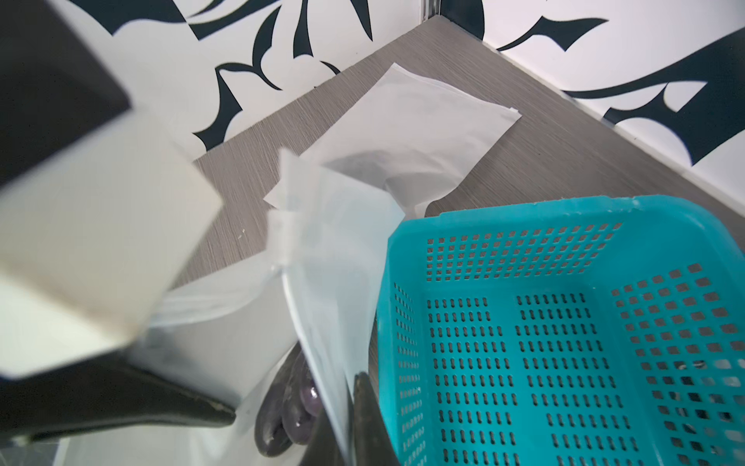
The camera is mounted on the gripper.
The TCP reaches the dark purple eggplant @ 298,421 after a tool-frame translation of 5.3 cm to the left, 14.6 cm down and 7.2 cm forward.
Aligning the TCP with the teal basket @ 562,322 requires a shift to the right.
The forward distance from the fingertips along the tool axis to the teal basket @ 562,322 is 14.7 cm.
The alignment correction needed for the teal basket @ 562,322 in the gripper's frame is 21.4 cm to the right and 11.2 cm down.
